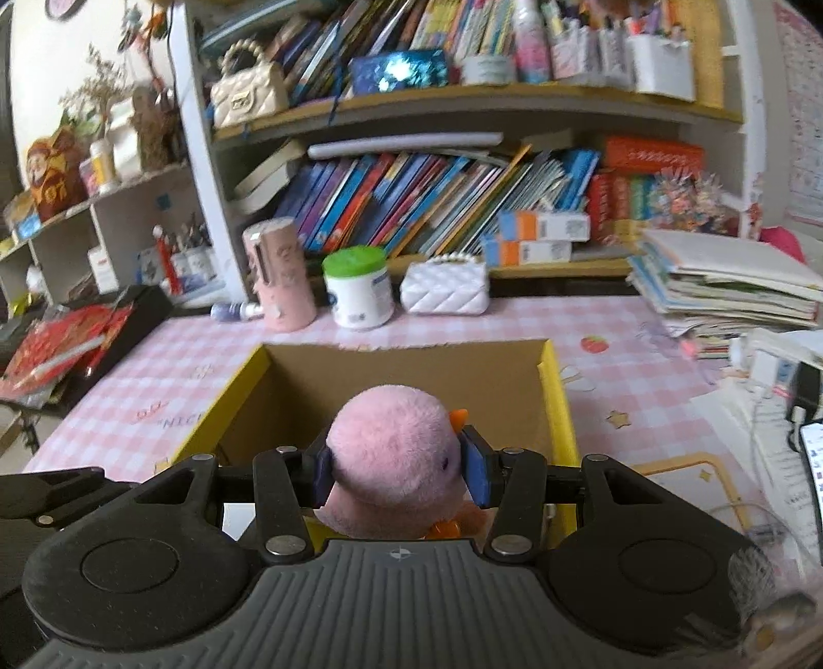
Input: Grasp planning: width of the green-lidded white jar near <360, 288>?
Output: 9.0 cm
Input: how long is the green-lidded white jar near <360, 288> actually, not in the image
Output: 12.9 cm
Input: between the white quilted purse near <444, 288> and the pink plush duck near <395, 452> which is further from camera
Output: The white quilted purse
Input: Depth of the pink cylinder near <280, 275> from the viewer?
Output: 54.8 cm
